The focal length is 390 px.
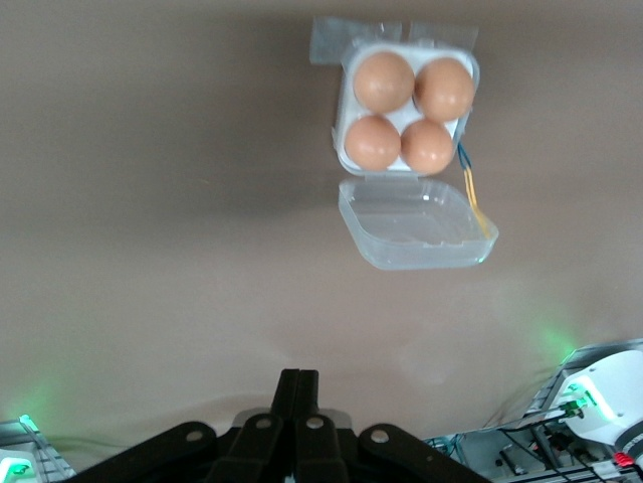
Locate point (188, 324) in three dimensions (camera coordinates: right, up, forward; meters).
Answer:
(-0.156, -0.090, 0.445)

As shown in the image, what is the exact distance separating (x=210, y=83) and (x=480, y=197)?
0.937 feet

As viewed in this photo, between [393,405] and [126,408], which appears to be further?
[393,405]

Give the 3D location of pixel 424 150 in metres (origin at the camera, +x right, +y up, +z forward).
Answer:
(0.077, 0.074, 0.301)

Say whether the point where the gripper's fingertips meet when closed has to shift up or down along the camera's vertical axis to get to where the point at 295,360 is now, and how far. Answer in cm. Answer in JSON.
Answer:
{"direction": "down", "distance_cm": 9.3}

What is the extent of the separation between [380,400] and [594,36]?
555 mm

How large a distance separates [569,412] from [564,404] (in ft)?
0.053

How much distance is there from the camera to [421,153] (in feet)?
0.992

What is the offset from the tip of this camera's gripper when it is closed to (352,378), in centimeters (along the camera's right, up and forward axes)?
(5.2, -13.7, 41.9)

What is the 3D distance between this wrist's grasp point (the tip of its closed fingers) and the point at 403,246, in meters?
0.117

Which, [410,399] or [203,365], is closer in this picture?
[203,365]

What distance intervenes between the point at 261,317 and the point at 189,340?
0.091 m

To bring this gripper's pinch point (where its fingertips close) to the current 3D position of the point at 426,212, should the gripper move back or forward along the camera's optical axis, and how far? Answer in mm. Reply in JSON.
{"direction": "forward", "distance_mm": 170}

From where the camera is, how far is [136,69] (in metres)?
0.274

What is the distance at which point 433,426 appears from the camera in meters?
0.751

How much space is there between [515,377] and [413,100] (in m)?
0.590

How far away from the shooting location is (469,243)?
258mm

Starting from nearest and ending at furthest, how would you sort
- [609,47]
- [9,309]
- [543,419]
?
1. [609,47]
2. [9,309]
3. [543,419]

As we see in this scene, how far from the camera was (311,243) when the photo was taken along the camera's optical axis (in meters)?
0.404

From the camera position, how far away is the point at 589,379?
2.251 ft

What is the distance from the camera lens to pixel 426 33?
296 mm

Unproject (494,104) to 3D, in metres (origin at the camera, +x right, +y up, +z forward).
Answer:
(0.151, 0.126, 0.343)

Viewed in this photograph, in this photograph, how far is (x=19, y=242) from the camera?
0.339m

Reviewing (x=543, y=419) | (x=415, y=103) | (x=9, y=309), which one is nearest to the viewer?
(x=415, y=103)

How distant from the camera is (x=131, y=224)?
1.148 ft

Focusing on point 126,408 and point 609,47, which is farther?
point 126,408

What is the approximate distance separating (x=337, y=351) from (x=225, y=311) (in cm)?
17.2
